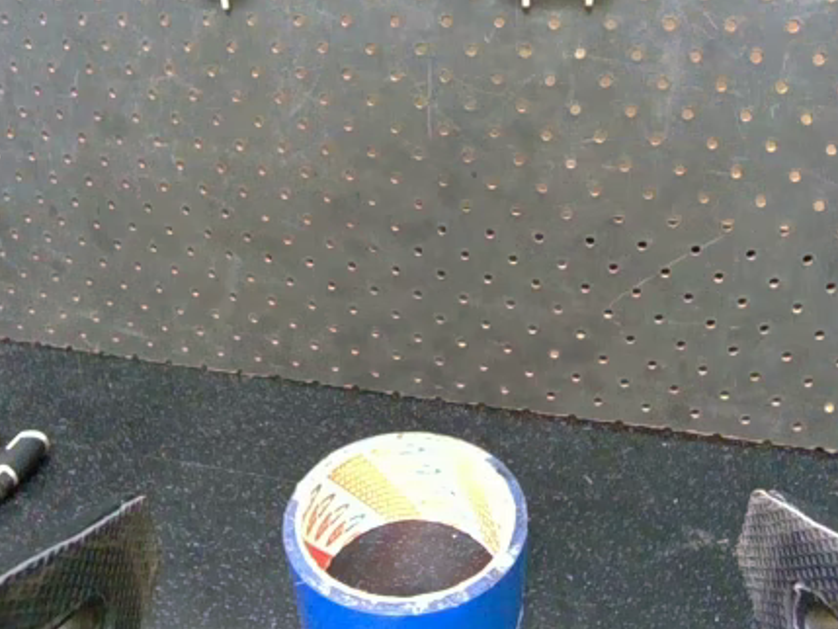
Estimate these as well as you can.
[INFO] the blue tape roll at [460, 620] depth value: 8 inches
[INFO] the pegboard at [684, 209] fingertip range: 10 inches
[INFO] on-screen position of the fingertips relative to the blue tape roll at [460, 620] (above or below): above
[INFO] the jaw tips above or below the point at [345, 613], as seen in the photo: above
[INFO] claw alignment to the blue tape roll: right: 0 inches and down: 4 inches
